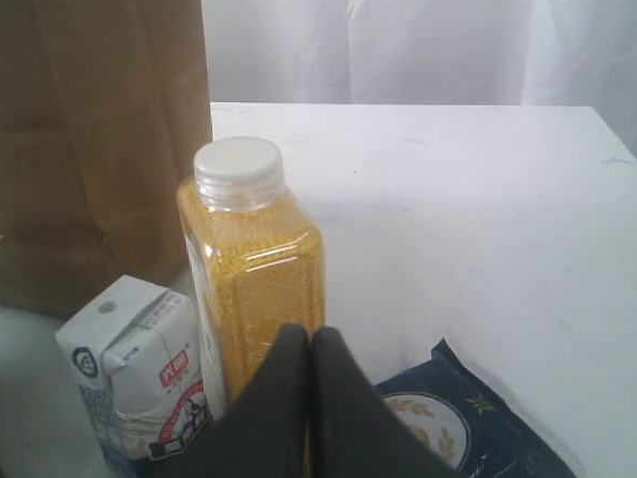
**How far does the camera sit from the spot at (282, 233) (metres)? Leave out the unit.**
0.197

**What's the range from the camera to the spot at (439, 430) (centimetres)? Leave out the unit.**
27.3

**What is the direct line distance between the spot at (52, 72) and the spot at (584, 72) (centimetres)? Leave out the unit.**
67.8

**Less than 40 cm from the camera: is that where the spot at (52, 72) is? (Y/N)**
Y

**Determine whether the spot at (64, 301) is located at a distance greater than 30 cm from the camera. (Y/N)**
Y

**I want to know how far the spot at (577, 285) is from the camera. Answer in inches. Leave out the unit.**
15.1

